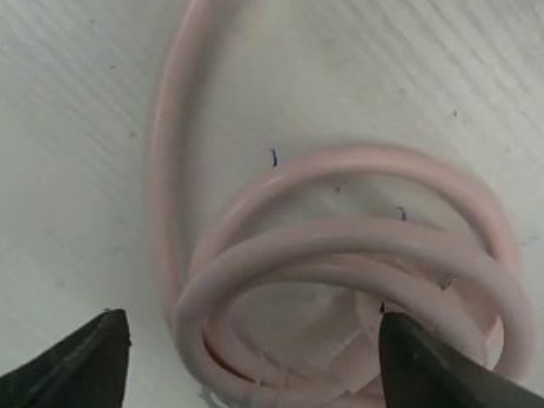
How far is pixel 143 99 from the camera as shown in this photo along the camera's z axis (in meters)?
0.17

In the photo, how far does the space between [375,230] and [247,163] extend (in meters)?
0.05

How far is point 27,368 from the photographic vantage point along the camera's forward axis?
10.5 cm

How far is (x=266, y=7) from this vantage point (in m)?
0.17

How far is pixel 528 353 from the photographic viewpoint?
16.5cm

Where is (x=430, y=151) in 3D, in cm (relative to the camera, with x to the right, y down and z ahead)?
(4.2, -1.4, 17.9)

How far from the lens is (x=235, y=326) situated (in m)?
0.19

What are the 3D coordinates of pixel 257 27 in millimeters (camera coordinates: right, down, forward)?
(-4, -44, 170)

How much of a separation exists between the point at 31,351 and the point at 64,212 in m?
0.05

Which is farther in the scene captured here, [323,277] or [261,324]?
[261,324]

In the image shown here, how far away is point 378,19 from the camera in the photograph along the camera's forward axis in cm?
17.0

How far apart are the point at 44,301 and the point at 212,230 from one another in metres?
0.06

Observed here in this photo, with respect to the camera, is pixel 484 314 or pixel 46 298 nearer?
pixel 484 314

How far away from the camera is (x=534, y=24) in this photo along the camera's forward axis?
6.71 inches

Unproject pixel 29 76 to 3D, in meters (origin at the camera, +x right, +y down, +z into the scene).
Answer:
(-0.063, -0.033, 0.173)

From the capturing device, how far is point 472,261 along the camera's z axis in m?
0.15

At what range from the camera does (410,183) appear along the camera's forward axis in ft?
0.59

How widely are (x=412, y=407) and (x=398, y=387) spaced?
0.038 feet

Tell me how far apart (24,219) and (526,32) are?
0.14 metres

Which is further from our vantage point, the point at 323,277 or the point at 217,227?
the point at 217,227

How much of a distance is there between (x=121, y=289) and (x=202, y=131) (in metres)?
0.05
